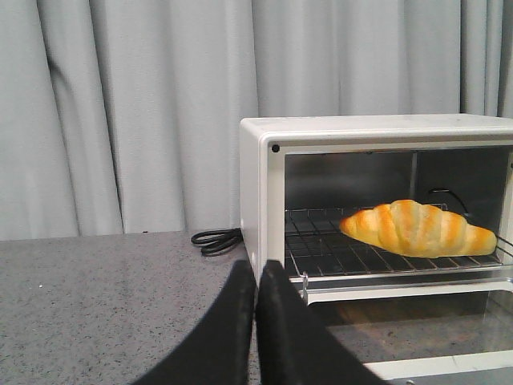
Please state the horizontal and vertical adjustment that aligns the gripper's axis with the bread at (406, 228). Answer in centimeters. 15.4 centimeters right, then 11.6 centimeters down
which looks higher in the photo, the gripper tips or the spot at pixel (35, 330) The gripper tips
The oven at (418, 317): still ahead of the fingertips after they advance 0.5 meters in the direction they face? No
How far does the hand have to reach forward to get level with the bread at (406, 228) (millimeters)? 255 millimeters
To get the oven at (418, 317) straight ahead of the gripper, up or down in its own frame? Down
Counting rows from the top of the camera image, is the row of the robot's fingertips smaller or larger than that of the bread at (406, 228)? Larger
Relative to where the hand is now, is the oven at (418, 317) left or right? Right
